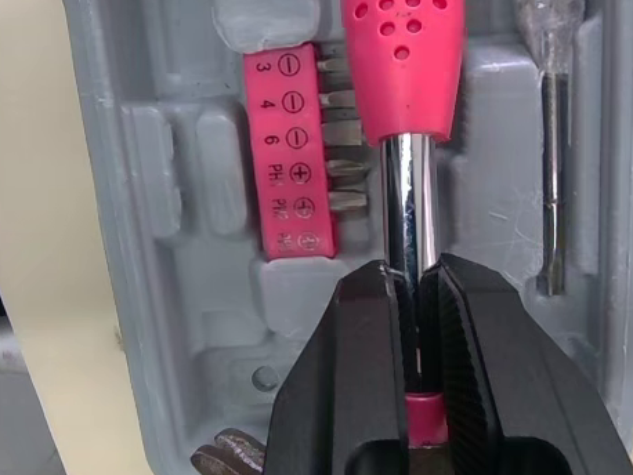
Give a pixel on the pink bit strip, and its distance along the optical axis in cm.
284,152, 12.1 centimetres

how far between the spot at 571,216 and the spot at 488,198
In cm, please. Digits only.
1.9

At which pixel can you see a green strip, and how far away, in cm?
not in this picture

